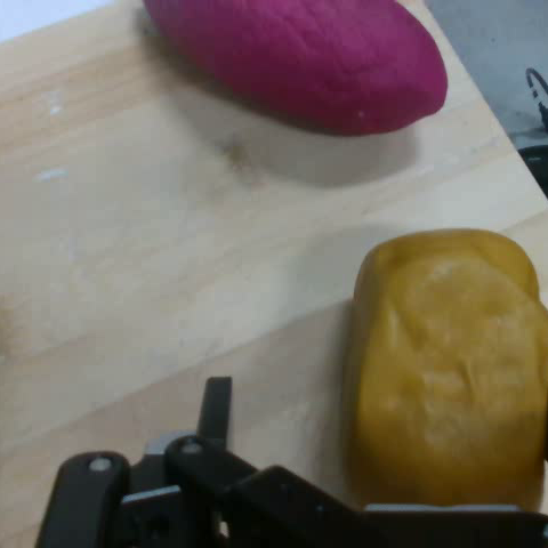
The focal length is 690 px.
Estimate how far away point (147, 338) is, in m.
0.23
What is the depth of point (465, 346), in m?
0.17
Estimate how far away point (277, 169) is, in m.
0.25
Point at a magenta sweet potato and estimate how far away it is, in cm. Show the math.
Pixel: (305, 57)
Edges: (195, 67), (444, 67)
Size in the image = 444 − 195 = 249 px
True size ≈ 8.6 cm
Depth = focal length × true size ÷ size in the image = 690 × 8.6 ÷ 249 = 23.8 cm
